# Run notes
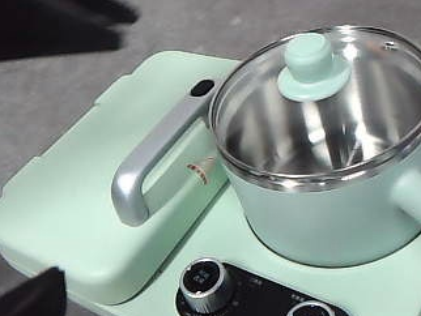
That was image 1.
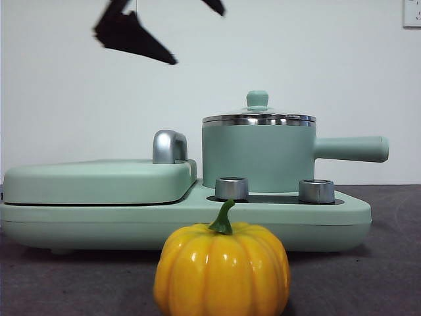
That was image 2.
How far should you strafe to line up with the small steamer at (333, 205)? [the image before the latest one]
4.6 cm right.
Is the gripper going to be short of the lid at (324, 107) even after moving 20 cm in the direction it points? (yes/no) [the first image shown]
Yes.
